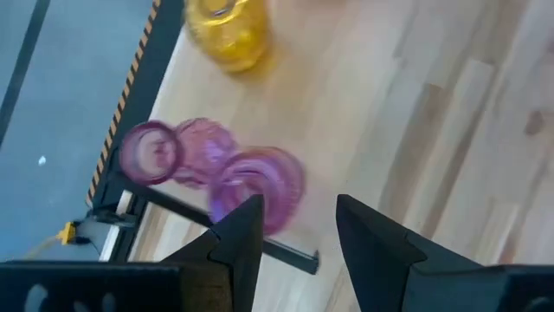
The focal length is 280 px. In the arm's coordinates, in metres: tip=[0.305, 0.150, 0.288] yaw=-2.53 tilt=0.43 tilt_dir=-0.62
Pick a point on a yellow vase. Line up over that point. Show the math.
Yellow vase: pixel (226, 22)
Spot straight below the gripper: (315, 187)
Error right in the image ≈ -0.054 m
Error up in the image ≈ 0.111 m
Image right, in the arm's axes = (cos(yaw), sin(yaw)) = (cos(-2.53), sin(-2.53)) = (-0.819, -0.574)
Image up, in the arm's axes = (-sin(yaw), cos(yaw)) = (0.574, -0.819)
Move = error right · image right + error up · image up = -0.054 · (-0.819, -0.574) + 0.111 · (0.574, -0.819) = (0.108, -0.060) m
New position = tip + move = (0.305, 0.150) + (0.108, -0.060) = (0.413, 0.090) m
Distance to move = √(0.108² + (-0.060)²) = 0.124 m
Lined up to begin with (within 0.02 m)? 0.124 ≥ 0.02, so no
